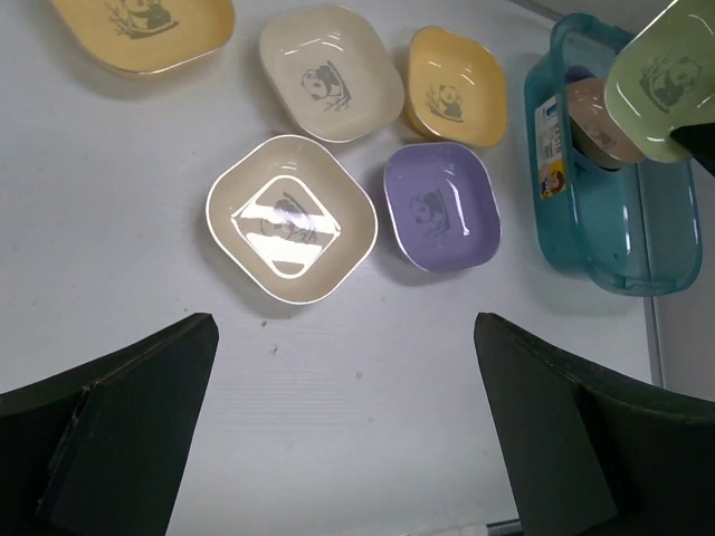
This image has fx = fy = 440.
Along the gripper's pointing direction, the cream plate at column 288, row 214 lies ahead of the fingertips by 23.7 centimetres.
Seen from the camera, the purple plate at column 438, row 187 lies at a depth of 51.7 centimetres.
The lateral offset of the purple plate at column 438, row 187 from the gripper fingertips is 9.9 centimetres right.
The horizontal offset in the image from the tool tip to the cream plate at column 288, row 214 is 6.4 centimetres left.
